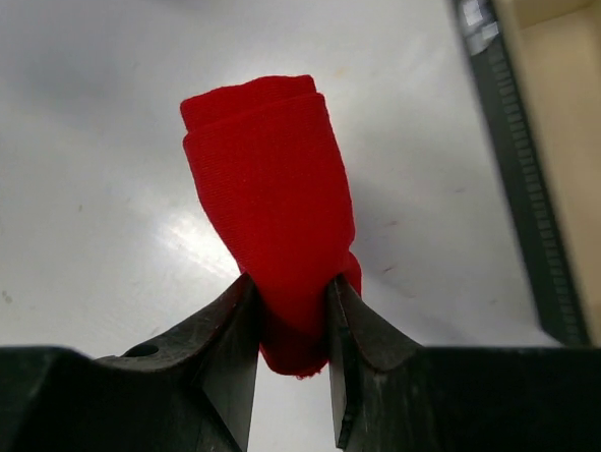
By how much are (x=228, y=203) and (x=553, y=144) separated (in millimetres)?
187

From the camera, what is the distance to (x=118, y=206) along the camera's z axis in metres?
0.25

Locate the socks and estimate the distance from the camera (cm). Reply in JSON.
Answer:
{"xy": [269, 209], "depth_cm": 11.2}

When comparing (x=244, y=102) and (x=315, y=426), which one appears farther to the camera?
(x=315, y=426)

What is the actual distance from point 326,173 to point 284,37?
0.484ft

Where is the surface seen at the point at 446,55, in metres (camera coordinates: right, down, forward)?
(0.080, -0.094, 0.217)

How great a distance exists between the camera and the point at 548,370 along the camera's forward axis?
0.106ft

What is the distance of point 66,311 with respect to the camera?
0.865 ft

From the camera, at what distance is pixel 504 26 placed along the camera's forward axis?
0.553ft

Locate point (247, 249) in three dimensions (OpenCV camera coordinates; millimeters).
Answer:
(-15, 7, 117)

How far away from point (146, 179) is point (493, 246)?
20.8 cm

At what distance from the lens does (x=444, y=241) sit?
0.22 m

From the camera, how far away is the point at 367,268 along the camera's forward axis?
0.23 meters

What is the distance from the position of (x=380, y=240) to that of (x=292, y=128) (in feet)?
0.44

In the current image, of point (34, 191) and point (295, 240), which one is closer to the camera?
point (295, 240)

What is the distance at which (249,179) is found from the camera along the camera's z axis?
111mm

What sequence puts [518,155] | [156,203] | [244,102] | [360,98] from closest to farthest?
1. [244,102]
2. [518,155]
3. [360,98]
4. [156,203]

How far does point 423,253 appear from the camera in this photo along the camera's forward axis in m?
0.23
